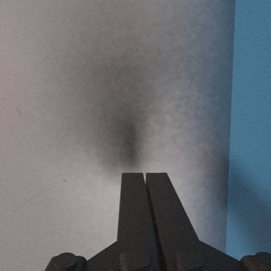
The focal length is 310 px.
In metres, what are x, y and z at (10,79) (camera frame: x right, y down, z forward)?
(-0.049, -0.022, 0.120)

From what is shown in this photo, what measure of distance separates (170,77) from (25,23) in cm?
5.9

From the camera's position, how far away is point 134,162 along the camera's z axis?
13.5cm

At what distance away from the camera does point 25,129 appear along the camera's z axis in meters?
0.13

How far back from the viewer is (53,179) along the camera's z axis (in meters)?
0.13

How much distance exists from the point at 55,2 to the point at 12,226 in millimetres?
98

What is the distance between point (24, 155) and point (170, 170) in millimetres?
63

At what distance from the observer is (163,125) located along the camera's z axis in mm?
131

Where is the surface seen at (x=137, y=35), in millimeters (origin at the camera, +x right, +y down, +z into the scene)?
(1, -38, 120)

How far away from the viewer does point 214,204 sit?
0.14m

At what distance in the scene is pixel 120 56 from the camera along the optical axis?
0.12 m

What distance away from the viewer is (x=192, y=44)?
0.12m

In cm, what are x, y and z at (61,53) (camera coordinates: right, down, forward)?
(-2.9, -3.2, 11.9)

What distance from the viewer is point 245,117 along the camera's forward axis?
4.65 inches

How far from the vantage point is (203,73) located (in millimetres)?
126
